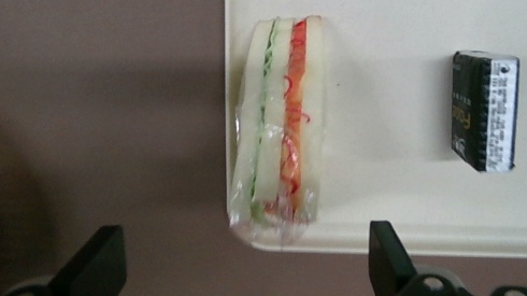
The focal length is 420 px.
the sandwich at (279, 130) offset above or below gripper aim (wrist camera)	Up: 0.015m.
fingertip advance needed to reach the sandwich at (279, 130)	0.084m.
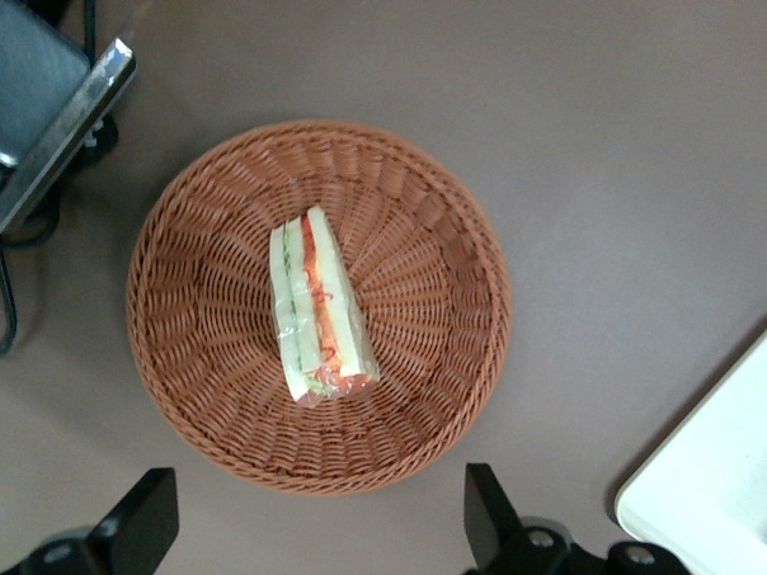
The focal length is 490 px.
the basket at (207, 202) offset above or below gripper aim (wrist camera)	Up: 0.099m.
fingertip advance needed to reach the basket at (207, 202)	0.234m.
